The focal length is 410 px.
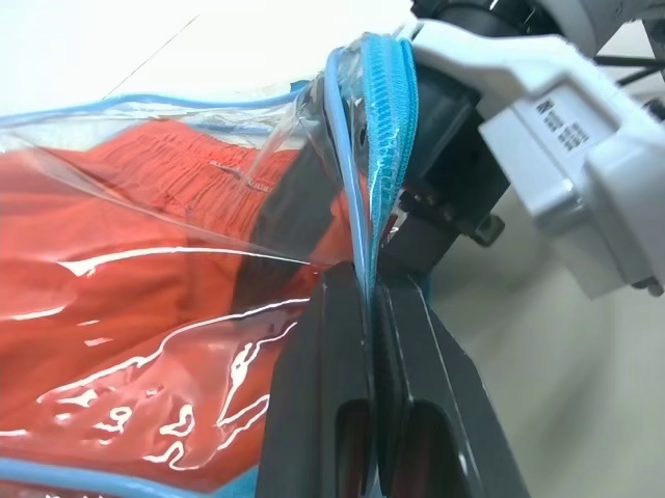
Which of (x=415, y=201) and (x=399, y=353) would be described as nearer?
(x=399, y=353)

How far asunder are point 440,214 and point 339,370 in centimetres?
8.9

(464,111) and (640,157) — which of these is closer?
(640,157)

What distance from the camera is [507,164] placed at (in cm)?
10.0

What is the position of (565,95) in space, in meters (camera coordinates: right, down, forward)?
(0.055, -0.036, 0.095)

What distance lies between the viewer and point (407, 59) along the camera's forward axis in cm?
10.5

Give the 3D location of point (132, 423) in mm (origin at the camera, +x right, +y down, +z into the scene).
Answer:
(-45, 39, 92)

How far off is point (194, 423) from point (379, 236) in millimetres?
60

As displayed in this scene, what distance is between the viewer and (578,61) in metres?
0.10

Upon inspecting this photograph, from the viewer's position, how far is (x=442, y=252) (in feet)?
0.50

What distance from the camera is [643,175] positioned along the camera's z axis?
77 mm

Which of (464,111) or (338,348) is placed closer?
(338,348)

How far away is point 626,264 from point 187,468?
0.354 feet

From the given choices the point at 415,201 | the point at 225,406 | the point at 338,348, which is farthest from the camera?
the point at 415,201

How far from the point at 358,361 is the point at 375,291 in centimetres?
1.9

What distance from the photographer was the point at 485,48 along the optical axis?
0.364 feet

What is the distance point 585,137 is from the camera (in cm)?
8.8

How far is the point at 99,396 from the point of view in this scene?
0.316ft

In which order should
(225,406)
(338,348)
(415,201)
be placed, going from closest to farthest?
(338,348), (225,406), (415,201)

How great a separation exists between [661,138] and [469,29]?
7.7cm

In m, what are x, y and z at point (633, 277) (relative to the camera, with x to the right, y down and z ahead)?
(0.069, 0.006, 0.093)

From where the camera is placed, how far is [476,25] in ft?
0.43

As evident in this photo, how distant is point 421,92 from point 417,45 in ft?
0.05
